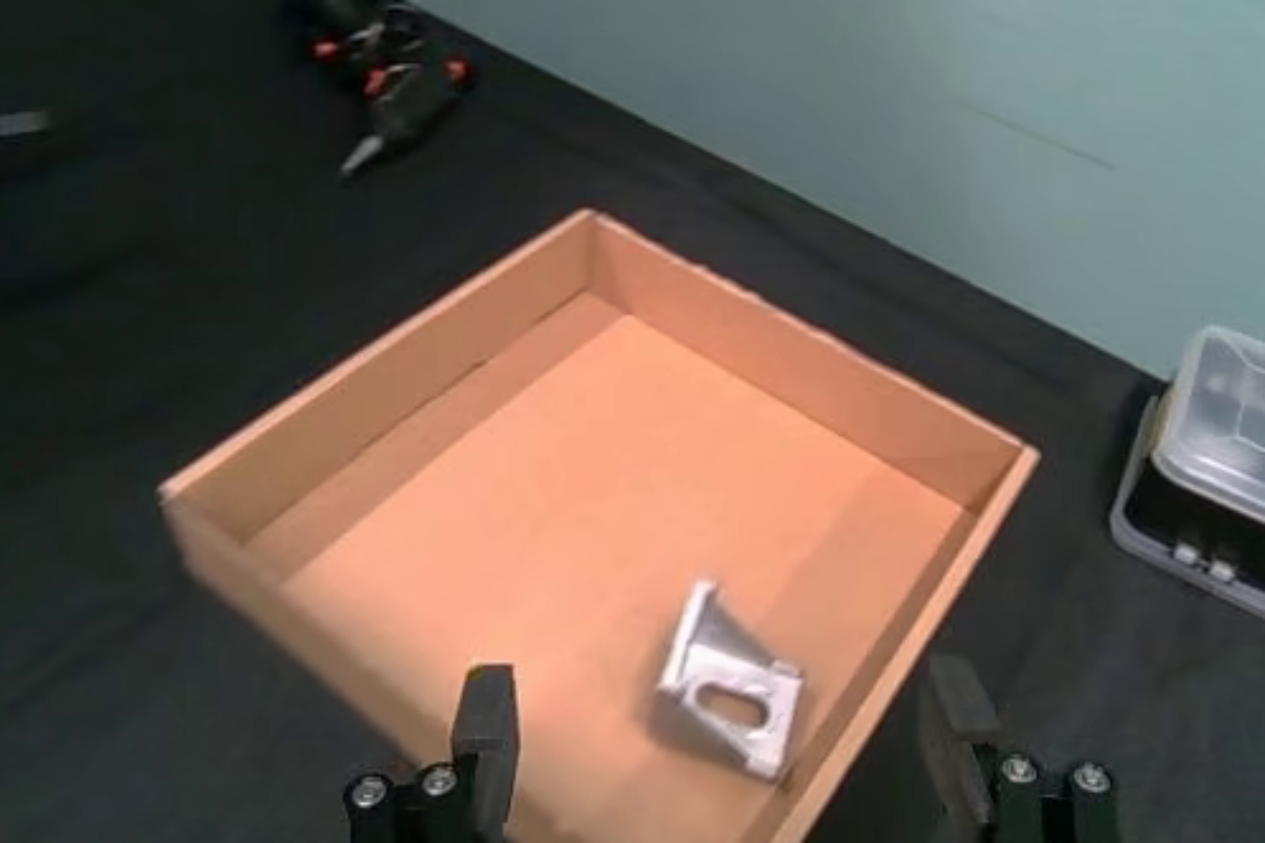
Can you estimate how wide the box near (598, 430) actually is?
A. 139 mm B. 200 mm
B
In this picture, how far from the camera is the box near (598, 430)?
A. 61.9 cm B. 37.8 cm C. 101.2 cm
B
